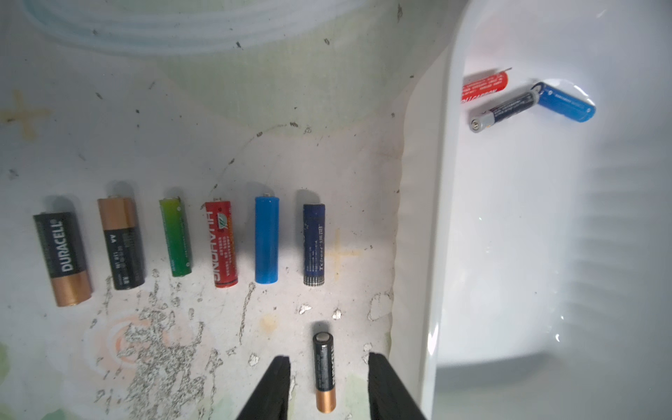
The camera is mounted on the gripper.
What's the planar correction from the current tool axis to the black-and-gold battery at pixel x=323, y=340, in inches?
Move 0.2 inches to the left and 1.8 inches down.

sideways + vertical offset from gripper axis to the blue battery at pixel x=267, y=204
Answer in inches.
The sideways and vertical offset from the gripper's axis to the blue battery at pixel x=267, y=204 is 1.4 inches to the left and 1.4 inches up.

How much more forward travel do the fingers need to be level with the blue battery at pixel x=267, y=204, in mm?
Around 62 millimeters to go.

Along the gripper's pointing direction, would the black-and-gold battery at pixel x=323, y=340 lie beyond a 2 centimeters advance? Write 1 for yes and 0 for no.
1

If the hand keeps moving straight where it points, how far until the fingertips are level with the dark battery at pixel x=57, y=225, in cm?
That'd be 4.8 centimeters.

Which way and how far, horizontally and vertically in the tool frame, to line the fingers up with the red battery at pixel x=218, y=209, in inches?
The alignment correction needed for the red battery at pixel x=218, y=209 in gripper coordinates is 2.4 inches to the left and 1.4 inches up.

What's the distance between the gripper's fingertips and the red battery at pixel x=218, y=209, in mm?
roughly 92 millimeters

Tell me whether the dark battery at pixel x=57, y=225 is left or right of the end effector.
Left, I think.

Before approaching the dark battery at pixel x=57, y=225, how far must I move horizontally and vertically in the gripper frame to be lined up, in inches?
The alignment correction needed for the dark battery at pixel x=57, y=225 in the gripper's own frame is 5.7 inches to the left and 1.2 inches up.

